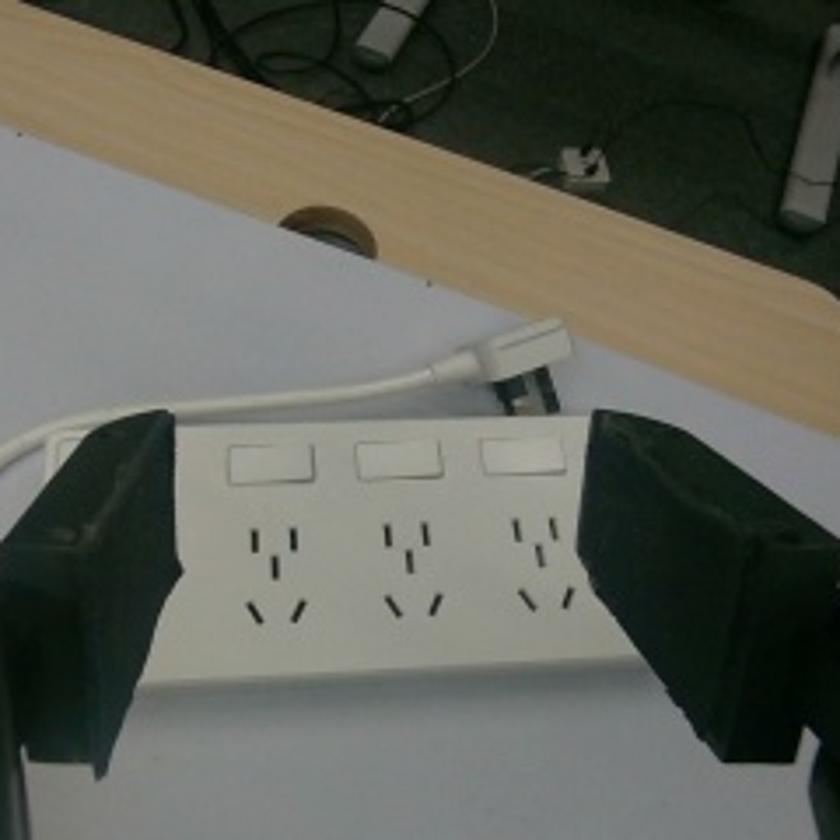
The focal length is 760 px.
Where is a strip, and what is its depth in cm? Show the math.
Pixel: (393, 561)
Edge pixels: (379, 420), (390, 671)
Size in the image = √((390 − 379)² + (671 − 420)²) = 251 px
Real size ≈ 8.4 cm
Distance from the camera = focal length × real size ÷ size in the image = 760 × 8.4 ÷ 251 = 25.4 cm
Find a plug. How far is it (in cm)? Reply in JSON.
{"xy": [512, 355], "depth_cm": 27.0}
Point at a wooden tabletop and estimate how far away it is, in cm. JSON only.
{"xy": [547, 225], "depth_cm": 36.9}
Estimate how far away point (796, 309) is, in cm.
35.8
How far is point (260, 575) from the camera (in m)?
0.24
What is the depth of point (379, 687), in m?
0.25
